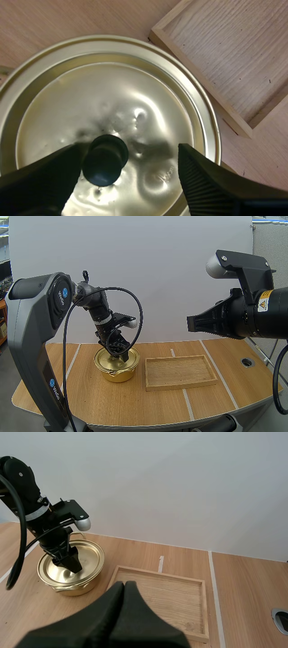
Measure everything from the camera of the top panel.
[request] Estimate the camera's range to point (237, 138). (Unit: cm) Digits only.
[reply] 21.4
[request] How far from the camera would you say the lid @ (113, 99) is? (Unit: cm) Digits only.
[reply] 13.1
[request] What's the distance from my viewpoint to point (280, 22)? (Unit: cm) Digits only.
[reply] 20.4
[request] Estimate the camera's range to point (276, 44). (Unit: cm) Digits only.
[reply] 20.5
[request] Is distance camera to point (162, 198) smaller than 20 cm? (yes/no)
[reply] Yes
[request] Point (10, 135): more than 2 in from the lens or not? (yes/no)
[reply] Yes
